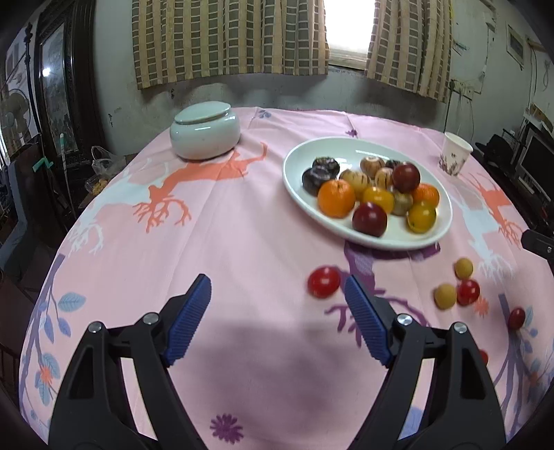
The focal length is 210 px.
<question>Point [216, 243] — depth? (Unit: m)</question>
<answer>~0.225 meters.</answer>
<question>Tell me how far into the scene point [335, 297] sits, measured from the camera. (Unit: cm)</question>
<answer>~18.1 centimeters.</answer>
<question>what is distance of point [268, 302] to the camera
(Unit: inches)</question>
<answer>~7.1 inches.</answer>
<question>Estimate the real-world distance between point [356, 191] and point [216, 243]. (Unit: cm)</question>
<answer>~17.5 centimeters.</answer>
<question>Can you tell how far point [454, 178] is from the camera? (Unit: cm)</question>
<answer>~33.0 centimeters.</answer>
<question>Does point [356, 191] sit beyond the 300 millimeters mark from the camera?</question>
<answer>No.</answer>
